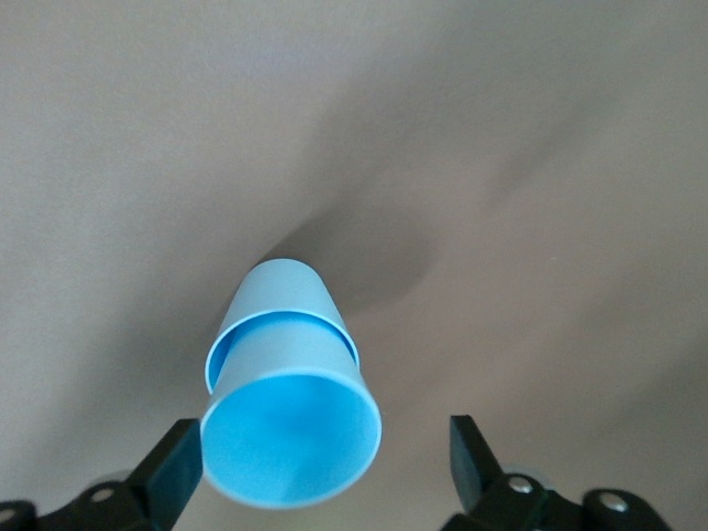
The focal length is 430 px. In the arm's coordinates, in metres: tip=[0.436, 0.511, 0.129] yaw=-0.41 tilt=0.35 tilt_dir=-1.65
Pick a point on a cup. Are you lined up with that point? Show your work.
Cup: pixel (259, 459)
Spot straight below the gripper: (314, 274)
Gap right in the picture: about -0.028 m
Gap up in the picture: about -0.020 m
Picture right, in the arm's axes = (cos(yaw), sin(yaw)) = (cos(-0.41), sin(-0.41)) = (0.917, -0.399)
Picture up, in the arm's axes = (-sin(yaw), cos(yaw)) = (0.399, 0.917)
Move = gap right * picture right + gap up * picture up = -0.028 * (0.917, -0.399) + (-0.020) * (0.399, 0.917) = (-0.034, -0.007) m
Target = tip + move = (0.436, 0.511) + (-0.034, -0.007) = (0.402, 0.504) m
Length of the move = sqrt((-0.034)^2 + (-0.007)^2) = 0.035 m
Lined up (within 0.02 m)? 0.035 >= 0.02, so no
